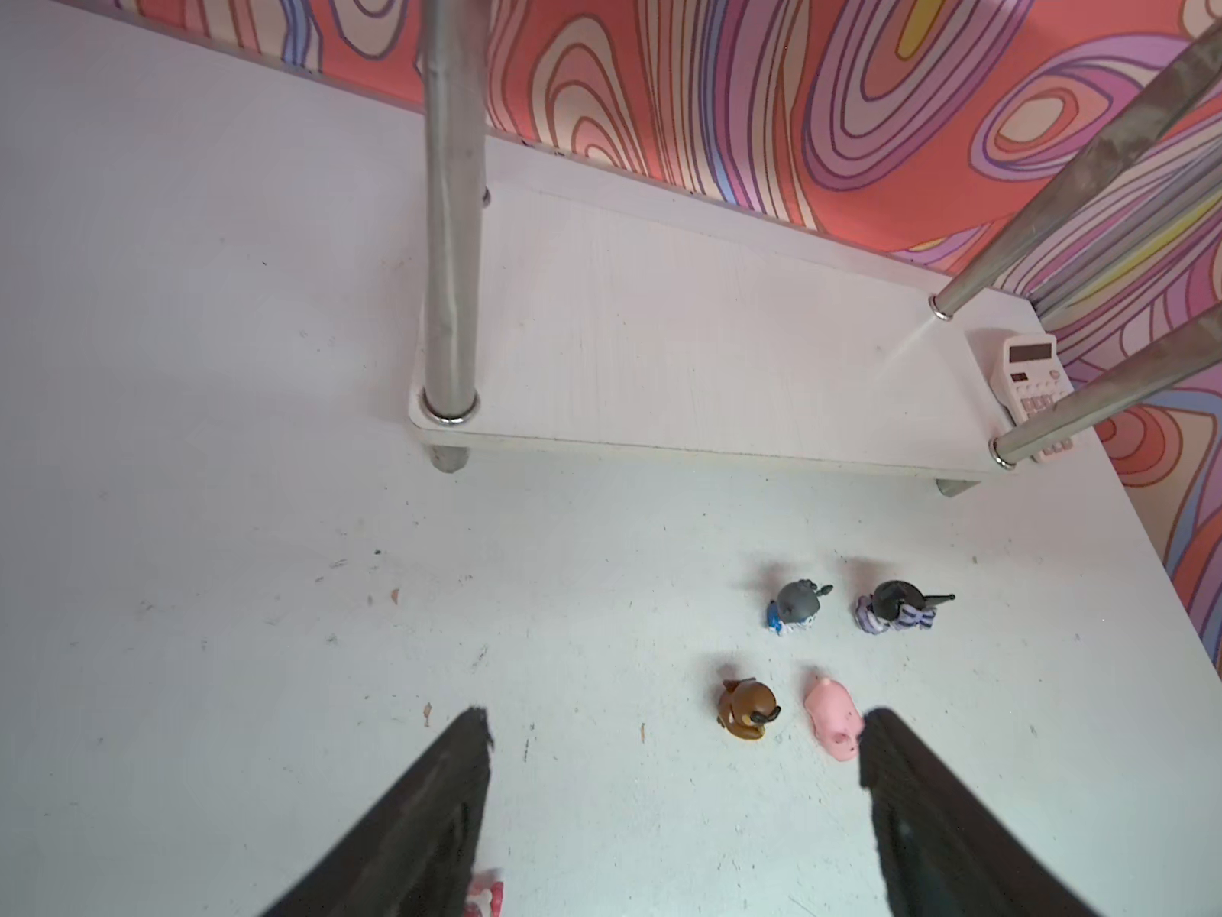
By the rule that equal-sized things look smaller with distance, which of two equal-sized objects at these positions would seem smallest, the brown figurine or the calculator?
Answer: the calculator
If the calculator and the brown figurine were swept rightward together in the camera's view, which of the calculator or the brown figurine would be at the back, liable to be bumped from behind?
Answer: the brown figurine
Which way, rightward or leftward in the camera's view, must the pink pig be slid to knock into the calculator?
Answer: rightward
If you slide a sheet of paper down over the printed photo from its top edge, which of the calculator or the brown figurine gets hidden first?
Answer: the calculator
A gripper starting at the camera moves straight at a fixed speed. Which of the pink pig or the calculator takes less time to reach?
Answer: the pink pig
A puck slides from the pink pig horizontally toward the right border of the image. Will it go over the image's central vertical line?
Answer: no
